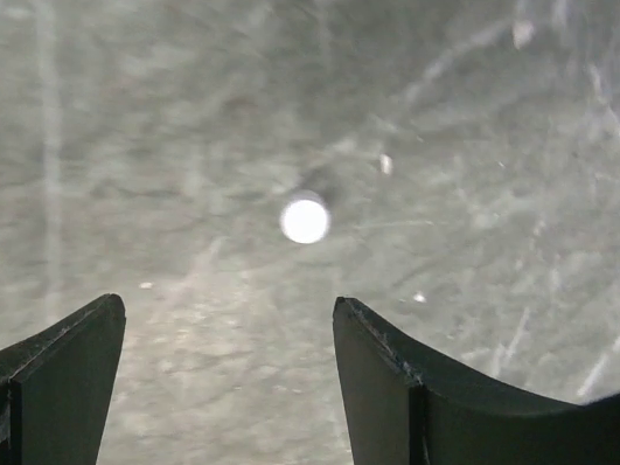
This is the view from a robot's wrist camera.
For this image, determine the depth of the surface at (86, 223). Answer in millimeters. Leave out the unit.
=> 237
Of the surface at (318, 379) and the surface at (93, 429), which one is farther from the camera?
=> surface at (318, 379)
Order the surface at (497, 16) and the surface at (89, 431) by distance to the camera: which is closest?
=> surface at (89, 431)
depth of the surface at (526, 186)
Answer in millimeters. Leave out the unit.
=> 240
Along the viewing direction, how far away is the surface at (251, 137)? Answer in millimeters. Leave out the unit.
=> 229
